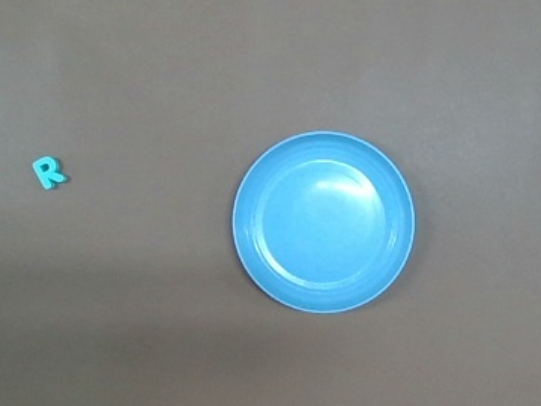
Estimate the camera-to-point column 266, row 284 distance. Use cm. 63.8
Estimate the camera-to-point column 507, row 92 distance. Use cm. 62.5
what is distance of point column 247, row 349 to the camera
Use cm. 66.1
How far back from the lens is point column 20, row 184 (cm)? 68.6
